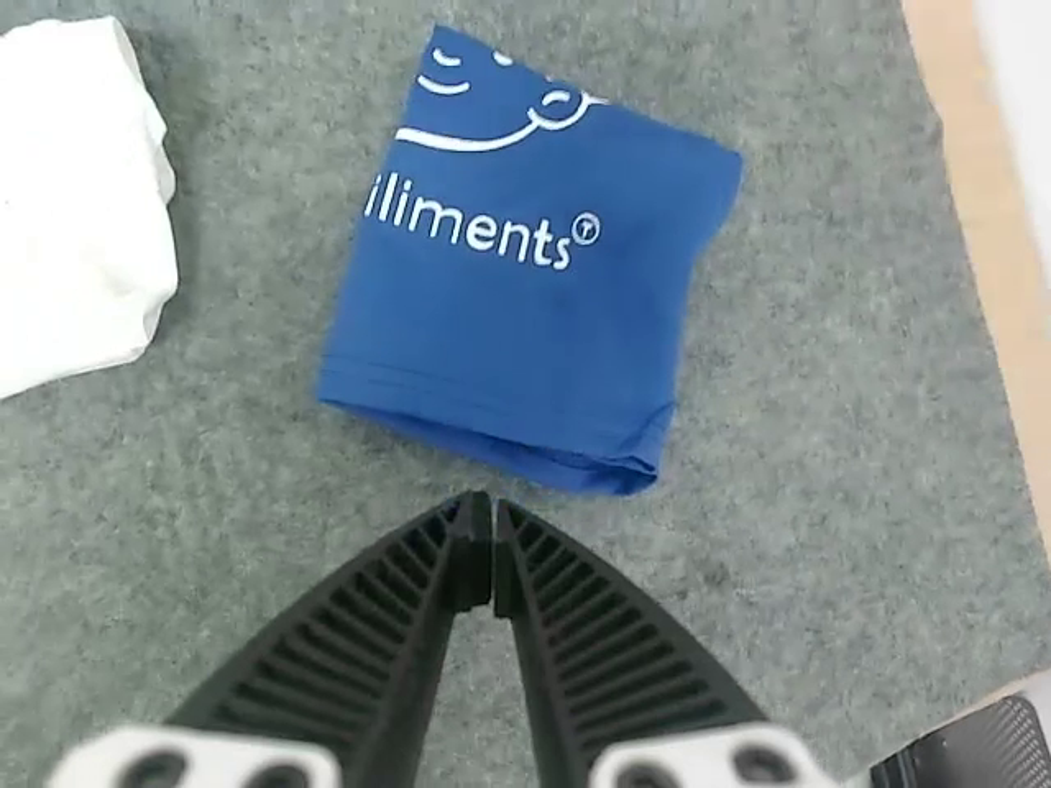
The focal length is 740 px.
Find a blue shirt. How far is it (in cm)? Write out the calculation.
Pixel: (537, 217)
Endpoints: (470, 455), (596, 98)
Size in the image = sqrt((596 - 470)^2 + (455 - 98)^2) = 379 px
True size: about 15.4 cm
Depth = focal length * true size / size in the image = 740 * 15.4 / 379 = 30.1 cm
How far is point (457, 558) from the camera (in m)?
0.12
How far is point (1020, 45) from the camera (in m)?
0.41
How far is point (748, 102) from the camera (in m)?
0.35
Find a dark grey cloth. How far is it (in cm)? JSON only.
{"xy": [833, 529], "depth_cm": 34.0}
